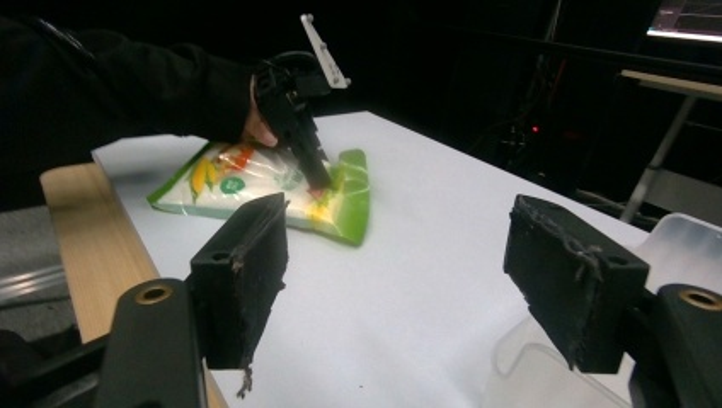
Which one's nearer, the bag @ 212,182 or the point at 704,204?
bag @ 212,182
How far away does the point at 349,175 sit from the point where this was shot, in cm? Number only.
42.8
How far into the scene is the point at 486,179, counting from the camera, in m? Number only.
0.549
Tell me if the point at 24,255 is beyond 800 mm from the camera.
yes
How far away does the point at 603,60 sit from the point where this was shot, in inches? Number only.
42.1
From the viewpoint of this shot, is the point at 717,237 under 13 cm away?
no
